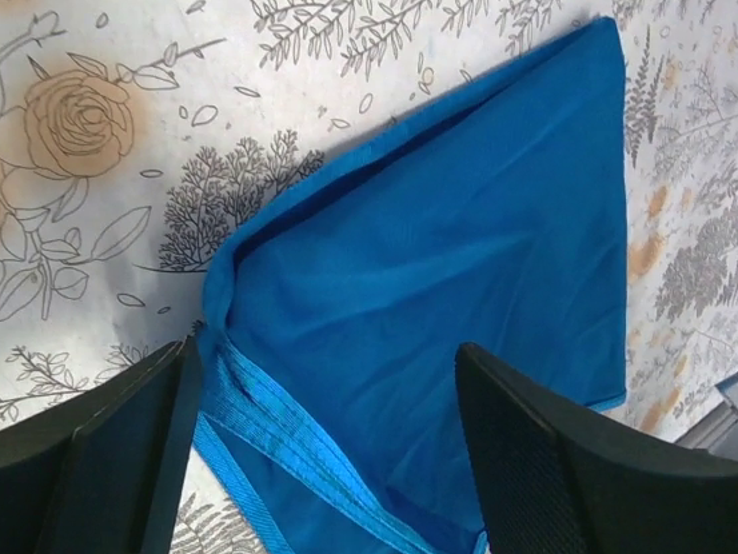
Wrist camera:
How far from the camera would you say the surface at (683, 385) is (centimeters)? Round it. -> Approximately 56 centimeters.
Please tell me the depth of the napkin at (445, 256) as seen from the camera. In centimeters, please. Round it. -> Approximately 23 centimeters.
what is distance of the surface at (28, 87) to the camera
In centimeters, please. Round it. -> Approximately 13 centimeters.
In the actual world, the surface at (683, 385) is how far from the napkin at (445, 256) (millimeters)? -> Approximately 432 millimeters.
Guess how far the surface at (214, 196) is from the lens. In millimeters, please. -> Approximately 169 millimeters.
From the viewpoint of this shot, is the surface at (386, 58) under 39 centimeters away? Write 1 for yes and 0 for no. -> 1
